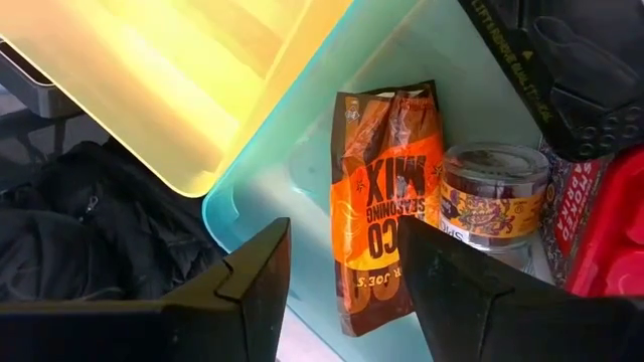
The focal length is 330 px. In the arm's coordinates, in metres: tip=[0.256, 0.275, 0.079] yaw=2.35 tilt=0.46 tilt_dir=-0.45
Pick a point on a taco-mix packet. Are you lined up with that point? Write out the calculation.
Taco-mix packet: pixel (387, 201)
Going straight down, the gripper lands at: (382, 185)
Offset right in the picture ≈ 0.002 m
Offset up in the picture ≈ -0.008 m
Picture right, in the arm's axes = (cos(yaw), sin(yaw)) = (cos(2.35), sin(2.35)) = (-0.703, 0.711)
Picture up, in the arm's axes = (-sin(yaw), cos(yaw)) = (-0.711, -0.703)
Move = offset right * picture right + offset up * picture up = 0.002 * (-0.703, 0.711) + (-0.008) * (-0.711, -0.703) = (0.004, 0.007) m
New position = tip + move = (0.256, 0.275) + (0.004, 0.007) = (0.260, 0.282) m
Distance to move = sqrt(0.004^2 + 0.007^2) = 0.008 m
Lined up (within 0.02 m)? 0.008 < 0.02, so yes
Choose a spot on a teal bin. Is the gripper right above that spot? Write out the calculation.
Teal bin: pixel (264, 205)
Going straight down, the gripper lands at: (382, 185)
Offset right in the picture ≈ -0.089 m
Offset up in the picture ≈ -0.057 m
Picture right, in the arm's axes = (cos(yaw), sin(yaw)) = (cos(2.35), sin(2.35)) = (-0.703, 0.711)
Picture up, in the arm's axes = (-sin(yaw), cos(yaw)) = (-0.711, -0.703)
Move = offset right * picture right + offset up * picture up = -0.089 * (-0.703, 0.711) + (-0.057) * (-0.711, -0.703) = (0.103, -0.023) m
New position = tip + move = (0.256, 0.275) + (0.103, -0.023) = (0.359, 0.252) m
Distance to move = sqrt(0.103^2 + (-0.023)^2) = 0.106 m
Lined up (within 0.02 m)? 0.106 >= 0.02, so no
